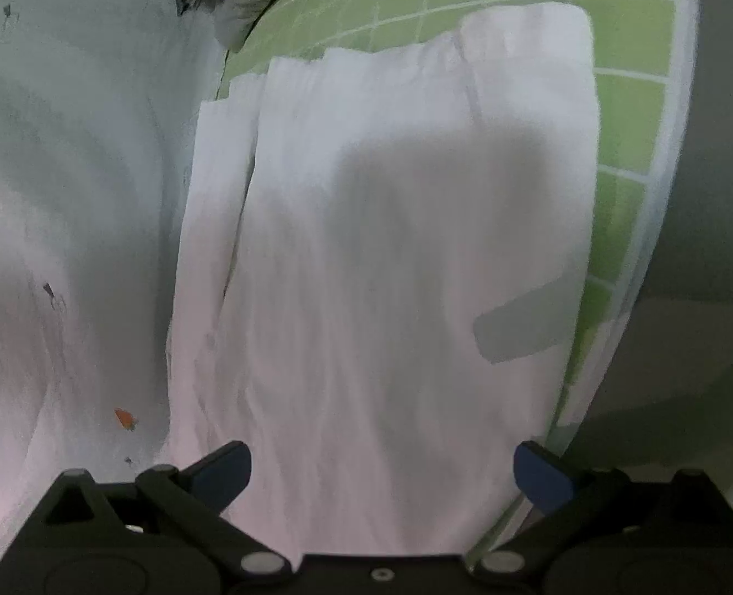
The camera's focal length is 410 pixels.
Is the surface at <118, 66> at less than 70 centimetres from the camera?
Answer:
yes
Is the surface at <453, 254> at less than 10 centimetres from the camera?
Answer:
no
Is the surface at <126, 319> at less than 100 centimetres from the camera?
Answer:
yes
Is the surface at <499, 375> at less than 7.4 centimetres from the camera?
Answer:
no
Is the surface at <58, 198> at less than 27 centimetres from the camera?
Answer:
no
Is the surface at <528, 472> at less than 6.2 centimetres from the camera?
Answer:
no
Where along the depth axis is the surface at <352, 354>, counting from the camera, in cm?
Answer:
About 23.6 centimetres.
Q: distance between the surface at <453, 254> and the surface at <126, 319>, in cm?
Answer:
Just about 61.5 centimetres.
